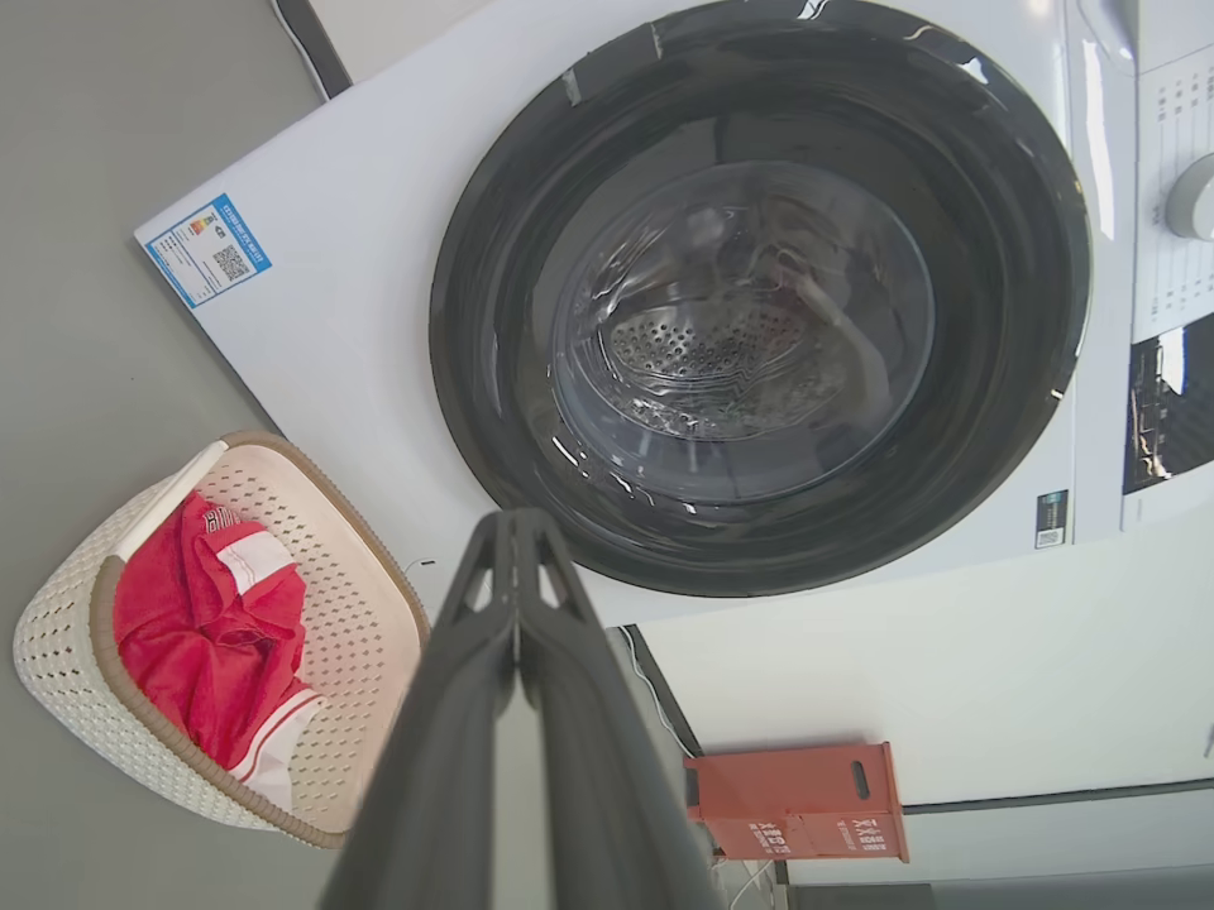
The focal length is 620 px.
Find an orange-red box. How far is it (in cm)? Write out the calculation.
Pixel: (792, 804)
Opposite edges: (793, 749), (799, 858)
Apparent span = √((799 − 793)² + (858 − 749)²) = 109 px
Actual span ≈ 28.0 cm
Distance = focal length × actual span / apparent span = 620 × 28.0 / 109 = 159.3 cm
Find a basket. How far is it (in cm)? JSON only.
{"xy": [252, 472], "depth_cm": 50.6}
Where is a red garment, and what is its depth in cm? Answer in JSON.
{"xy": [213, 589], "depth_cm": 47.0}
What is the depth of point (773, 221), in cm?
46.9
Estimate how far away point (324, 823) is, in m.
0.459
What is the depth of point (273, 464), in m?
0.502
